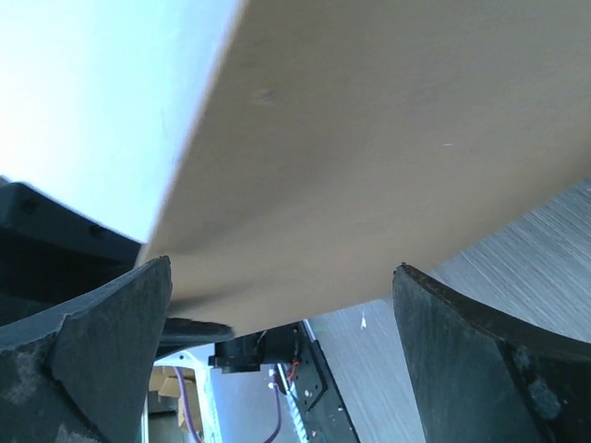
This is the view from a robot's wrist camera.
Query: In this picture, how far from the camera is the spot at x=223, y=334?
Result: 22 cm.
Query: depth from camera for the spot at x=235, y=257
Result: 17 cm.
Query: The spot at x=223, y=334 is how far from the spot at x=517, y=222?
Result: 25 cm.
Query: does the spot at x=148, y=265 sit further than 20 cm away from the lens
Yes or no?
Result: No.
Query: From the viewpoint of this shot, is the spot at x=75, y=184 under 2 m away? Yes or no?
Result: Yes.
